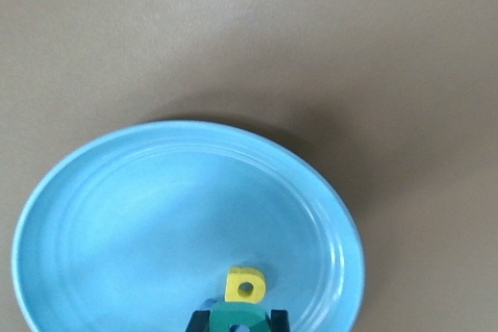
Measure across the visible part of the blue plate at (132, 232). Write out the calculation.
Physical size ≈ 18.5 cm
Opposite edges: (12, 259), (355, 229)
Apparent size = √((355 - 12)² + (259 - 229)²) = 344 px
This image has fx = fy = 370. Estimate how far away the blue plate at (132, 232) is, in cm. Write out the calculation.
Depth = focal length × physical size / apparent size = 370 × 18.5 / 344 = 19.9 cm
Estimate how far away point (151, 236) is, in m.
0.221
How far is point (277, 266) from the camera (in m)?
0.229
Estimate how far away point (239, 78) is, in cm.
19.5
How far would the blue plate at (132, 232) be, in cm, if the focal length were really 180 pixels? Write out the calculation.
Depth = focal length × physical size / apparent size = 180 × 18.5 / 344 = 9.7 cm
